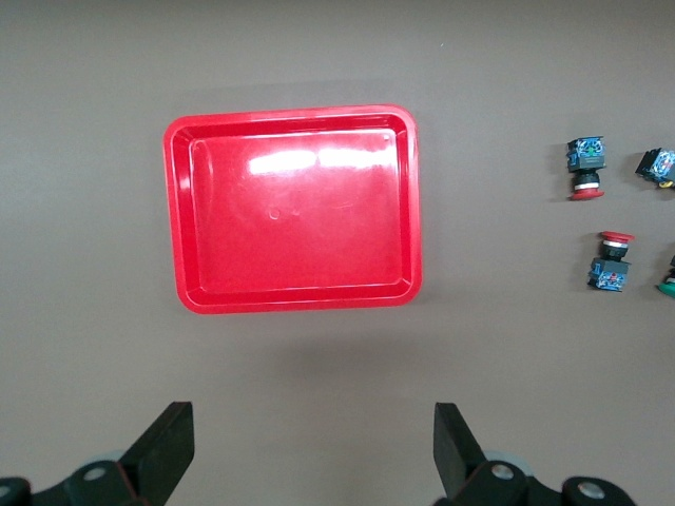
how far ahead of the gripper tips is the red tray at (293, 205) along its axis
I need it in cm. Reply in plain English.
Roughly 41.2 cm.
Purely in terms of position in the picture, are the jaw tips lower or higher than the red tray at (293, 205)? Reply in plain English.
In the picture, the jaw tips appear lower than the red tray at (293, 205).
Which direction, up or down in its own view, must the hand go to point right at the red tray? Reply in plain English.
That's a move up.
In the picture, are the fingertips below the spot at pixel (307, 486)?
No.
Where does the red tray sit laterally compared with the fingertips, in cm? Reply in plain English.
Approximately 5.6 cm to the left.
